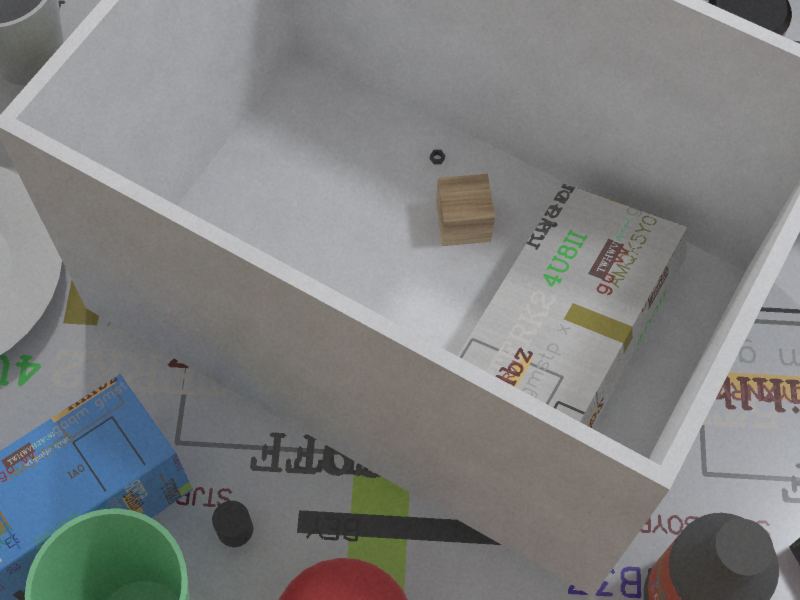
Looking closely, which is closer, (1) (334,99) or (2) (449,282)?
(2) (449,282)

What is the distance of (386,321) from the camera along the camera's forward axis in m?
0.58

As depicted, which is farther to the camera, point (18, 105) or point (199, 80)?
point (199, 80)

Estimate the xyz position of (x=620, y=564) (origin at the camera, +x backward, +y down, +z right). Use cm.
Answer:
(-75.2, 16.3, 13.6)

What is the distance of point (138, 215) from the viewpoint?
0.62 meters

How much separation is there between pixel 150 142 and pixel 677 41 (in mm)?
328

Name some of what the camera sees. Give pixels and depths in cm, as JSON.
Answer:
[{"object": "box", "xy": [578, 302], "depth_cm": 77.5}, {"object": "cylinder", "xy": [232, 523], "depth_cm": 73.5}]

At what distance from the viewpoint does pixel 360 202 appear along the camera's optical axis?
0.86m

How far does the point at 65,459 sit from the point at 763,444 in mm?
434

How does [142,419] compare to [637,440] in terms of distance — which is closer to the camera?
[142,419]

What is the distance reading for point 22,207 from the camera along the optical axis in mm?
841

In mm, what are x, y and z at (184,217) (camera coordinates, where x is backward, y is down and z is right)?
(-602, -41, -106)

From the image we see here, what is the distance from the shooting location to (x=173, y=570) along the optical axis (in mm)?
690

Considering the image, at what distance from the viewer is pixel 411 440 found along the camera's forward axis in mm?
683

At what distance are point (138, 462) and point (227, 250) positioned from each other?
171mm

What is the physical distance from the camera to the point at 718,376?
1.867ft

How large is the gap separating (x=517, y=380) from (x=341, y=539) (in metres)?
0.15

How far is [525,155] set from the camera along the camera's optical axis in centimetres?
86.6
